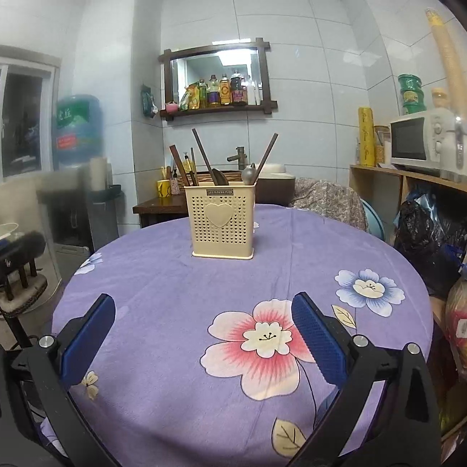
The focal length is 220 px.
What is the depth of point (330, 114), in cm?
112.0
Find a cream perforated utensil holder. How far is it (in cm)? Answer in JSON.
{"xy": [221, 213], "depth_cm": 43.7}
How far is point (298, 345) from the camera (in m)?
0.222
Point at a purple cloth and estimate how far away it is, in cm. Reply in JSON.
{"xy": [157, 409], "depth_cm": 15.7}
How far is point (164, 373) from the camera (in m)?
0.202
